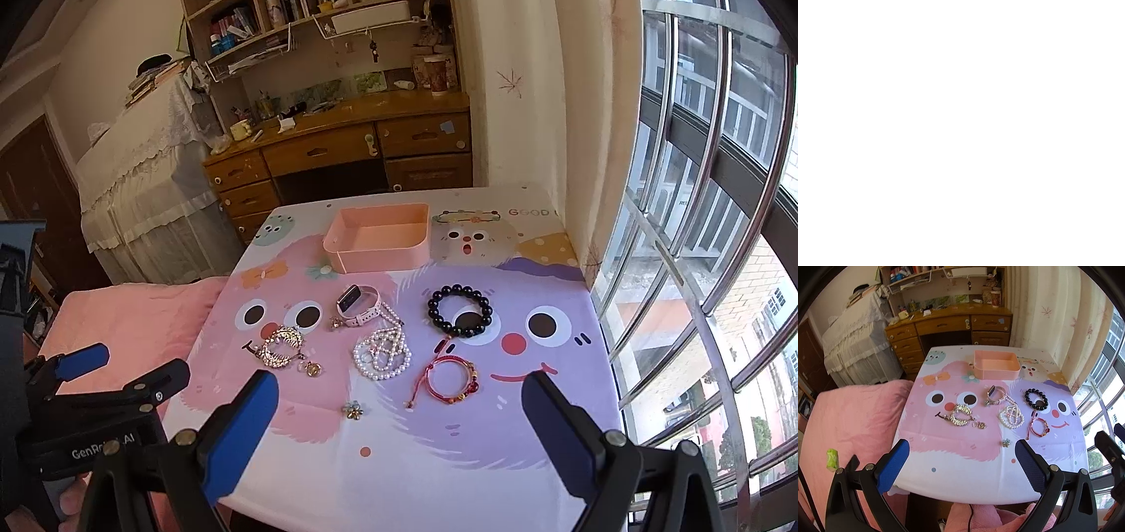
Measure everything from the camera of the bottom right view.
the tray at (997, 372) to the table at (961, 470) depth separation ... 4.9 inches.
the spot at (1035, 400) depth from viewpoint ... 15.1 inches.
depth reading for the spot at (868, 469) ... 2.4 inches.
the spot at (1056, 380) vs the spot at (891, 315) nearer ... The spot at (1056, 380).
